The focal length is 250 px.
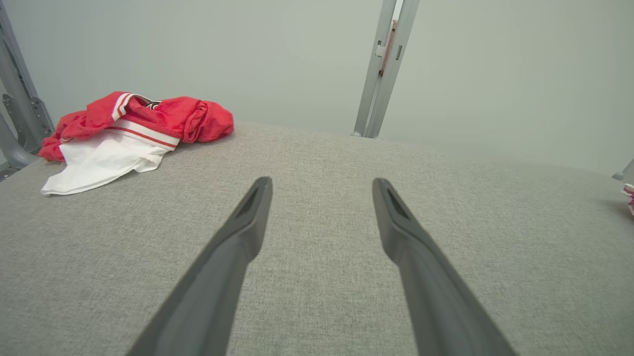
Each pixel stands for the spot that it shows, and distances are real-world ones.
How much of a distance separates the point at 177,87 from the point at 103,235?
624mm

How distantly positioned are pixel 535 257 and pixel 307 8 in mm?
653

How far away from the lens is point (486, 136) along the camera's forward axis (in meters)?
0.77

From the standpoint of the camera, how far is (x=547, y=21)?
23.12 inches

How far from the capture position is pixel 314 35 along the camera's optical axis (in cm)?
62.9

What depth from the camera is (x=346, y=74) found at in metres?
0.68

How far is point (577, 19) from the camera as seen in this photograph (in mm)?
582

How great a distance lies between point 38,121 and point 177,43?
1.817ft

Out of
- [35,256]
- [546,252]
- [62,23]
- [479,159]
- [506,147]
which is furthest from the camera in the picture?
[506,147]

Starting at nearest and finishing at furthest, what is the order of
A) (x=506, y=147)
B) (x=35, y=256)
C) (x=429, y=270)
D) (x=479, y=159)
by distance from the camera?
(x=429, y=270) < (x=35, y=256) < (x=479, y=159) < (x=506, y=147)

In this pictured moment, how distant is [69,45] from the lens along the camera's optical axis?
0.63m

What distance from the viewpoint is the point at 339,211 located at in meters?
0.27

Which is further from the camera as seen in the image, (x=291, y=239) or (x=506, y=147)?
(x=506, y=147)

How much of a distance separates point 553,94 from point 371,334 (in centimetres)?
89.4

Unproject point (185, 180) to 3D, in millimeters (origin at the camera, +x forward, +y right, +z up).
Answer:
(281, -150, -3)

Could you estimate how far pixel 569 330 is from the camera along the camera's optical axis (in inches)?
7.81

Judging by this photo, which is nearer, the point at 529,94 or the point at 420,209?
the point at 420,209

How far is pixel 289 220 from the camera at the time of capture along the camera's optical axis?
0.822 ft

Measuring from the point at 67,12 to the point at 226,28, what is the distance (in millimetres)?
417

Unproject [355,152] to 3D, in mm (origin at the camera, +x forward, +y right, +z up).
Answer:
(389, 59, 40)

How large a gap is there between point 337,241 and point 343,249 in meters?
0.01

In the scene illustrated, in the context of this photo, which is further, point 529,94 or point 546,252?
point 529,94

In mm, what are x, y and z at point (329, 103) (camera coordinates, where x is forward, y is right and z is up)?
(732, 37, 221)
